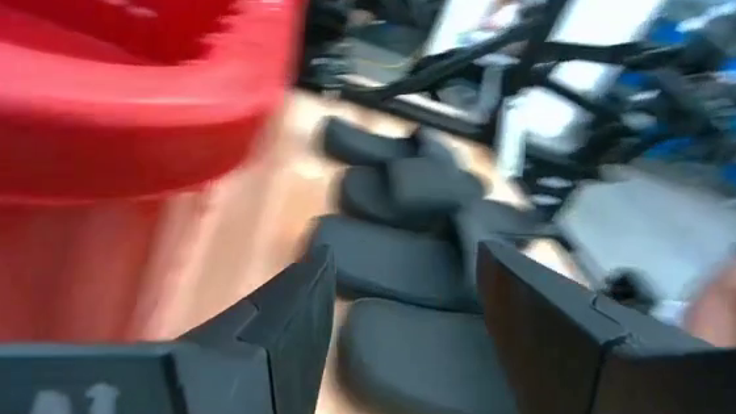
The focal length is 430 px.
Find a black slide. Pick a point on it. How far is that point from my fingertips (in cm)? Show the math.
Where the fingertips would meet: pixel (410, 262), depth ≈ 11.0 cm
Black slide: pixel (355, 146), depth ≈ 52.8 cm
Forward = object depth − fingertip depth = 52.8 − 11.0 = 41.8 cm
Right of the fingertips ≈ -3.0 cm
Down from the fingertips ≈ -7.0 cm
Straight-line distance = √(forward² + right² + down²) = √(41.8² + (-3.0)² + (-7.0)²) = 42.5 cm
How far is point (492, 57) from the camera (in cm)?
77.5
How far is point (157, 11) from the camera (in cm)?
52.8
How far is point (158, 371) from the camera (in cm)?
3.5
